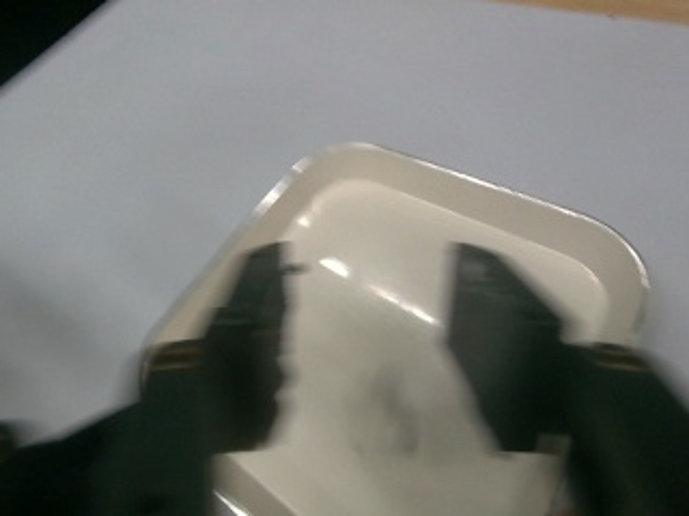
Prompt: So which is further, pixel 584,377 or pixel 227,125?
Response: pixel 227,125

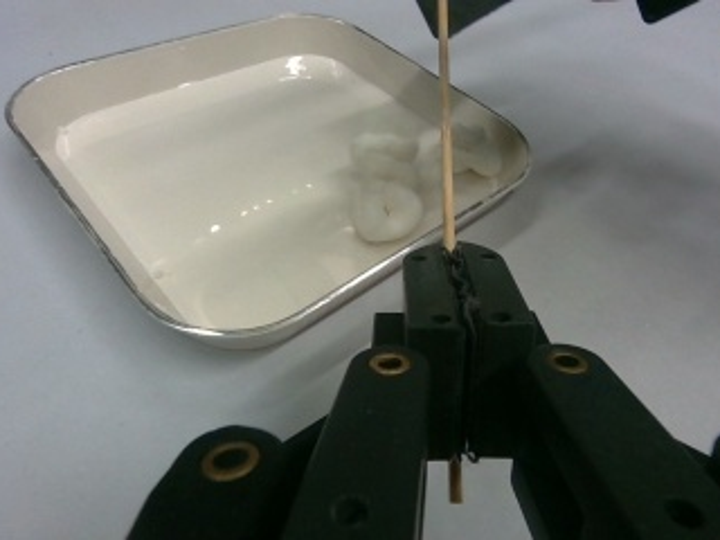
Prompt: So which is further, pixel 39,178 or pixel 183,61?
Response: pixel 183,61

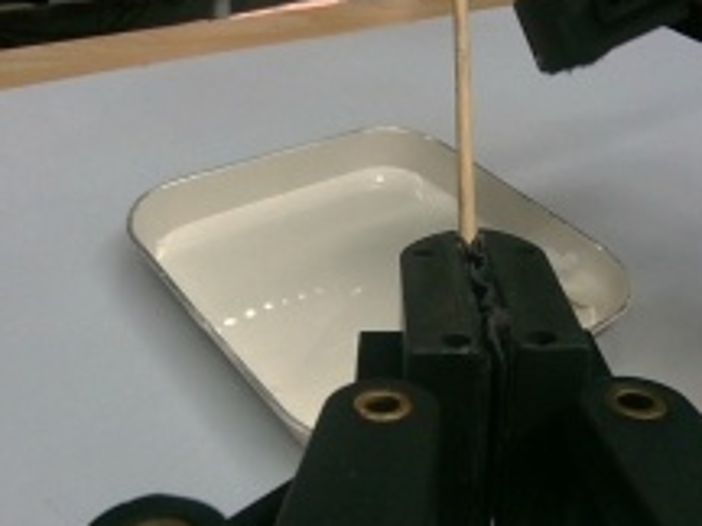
Prompt: So which is further, pixel 99,254 or pixel 505,4?
Response: pixel 505,4

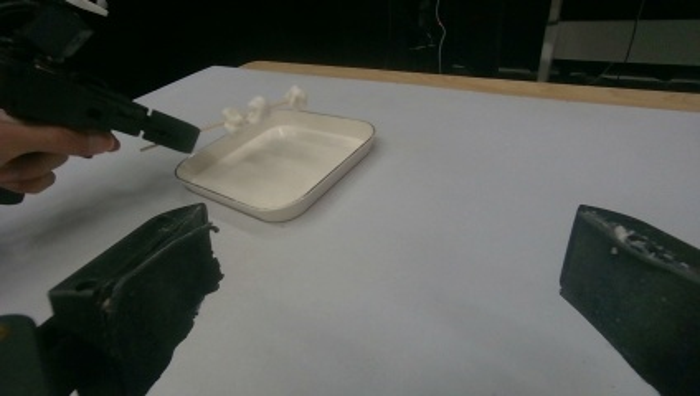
Prompt: So which is further, pixel 352,195 or pixel 472,55?
Response: pixel 472,55

